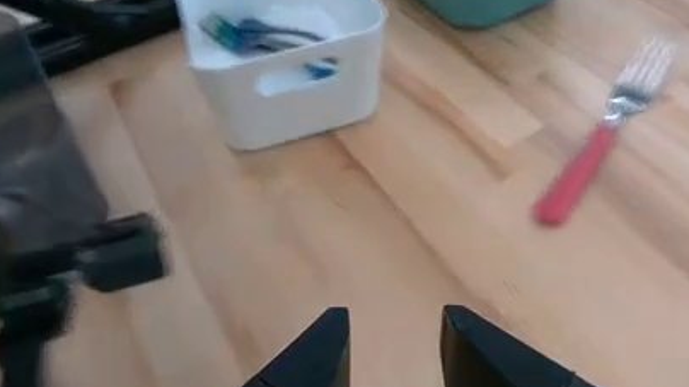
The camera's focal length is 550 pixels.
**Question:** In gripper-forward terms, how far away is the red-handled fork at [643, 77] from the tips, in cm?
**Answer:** Approximately 35.1 centimeters

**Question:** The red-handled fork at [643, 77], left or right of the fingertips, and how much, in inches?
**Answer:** 8.7 inches to the right

